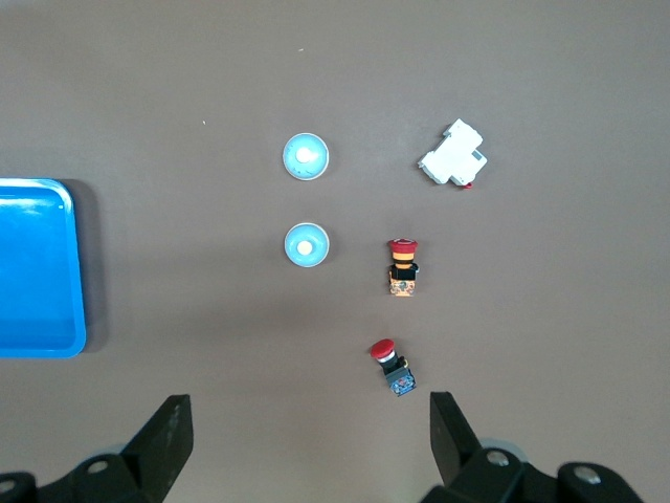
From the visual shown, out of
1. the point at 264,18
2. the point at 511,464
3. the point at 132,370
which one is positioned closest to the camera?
the point at 511,464

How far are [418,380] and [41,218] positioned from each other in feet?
2.01

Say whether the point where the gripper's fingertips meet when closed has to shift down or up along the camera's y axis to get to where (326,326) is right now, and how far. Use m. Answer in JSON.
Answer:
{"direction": "down", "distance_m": 0.050}

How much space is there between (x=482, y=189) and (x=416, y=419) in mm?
361

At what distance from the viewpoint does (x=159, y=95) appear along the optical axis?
1.845 ft

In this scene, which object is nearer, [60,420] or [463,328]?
[463,328]

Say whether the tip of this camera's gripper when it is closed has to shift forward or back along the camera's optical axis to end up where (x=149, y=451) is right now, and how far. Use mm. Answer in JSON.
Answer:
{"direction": "back", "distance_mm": 49}

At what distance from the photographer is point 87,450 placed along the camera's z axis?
2.141 feet

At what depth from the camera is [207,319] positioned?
0.61 meters

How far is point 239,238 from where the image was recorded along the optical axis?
1.935 ft

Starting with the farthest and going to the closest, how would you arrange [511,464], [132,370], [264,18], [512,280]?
[132,370]
[512,280]
[264,18]
[511,464]

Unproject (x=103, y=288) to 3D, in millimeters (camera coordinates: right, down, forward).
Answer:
(-355, 54, 609)

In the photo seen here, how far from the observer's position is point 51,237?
59.6 cm

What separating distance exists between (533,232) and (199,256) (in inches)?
19.04

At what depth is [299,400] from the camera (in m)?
0.63

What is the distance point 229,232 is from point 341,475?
0.42 meters

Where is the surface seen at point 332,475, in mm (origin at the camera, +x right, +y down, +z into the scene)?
(-8, 355, 644)

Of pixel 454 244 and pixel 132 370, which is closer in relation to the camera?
pixel 454 244

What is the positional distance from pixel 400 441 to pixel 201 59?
63.5 cm

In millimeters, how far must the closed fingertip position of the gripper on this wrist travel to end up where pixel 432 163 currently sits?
432

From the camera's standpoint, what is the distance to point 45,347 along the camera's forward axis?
601 mm

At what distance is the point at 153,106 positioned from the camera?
0.56m

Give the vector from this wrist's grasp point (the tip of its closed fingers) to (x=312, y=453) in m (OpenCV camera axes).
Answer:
(-0.029, 0.257, 0.476)

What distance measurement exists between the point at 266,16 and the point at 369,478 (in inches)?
27.61

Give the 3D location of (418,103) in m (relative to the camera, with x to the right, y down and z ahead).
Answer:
(0.110, -0.205, 0.552)

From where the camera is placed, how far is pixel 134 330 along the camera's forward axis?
24.31 inches

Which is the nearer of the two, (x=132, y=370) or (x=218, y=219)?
(x=218, y=219)
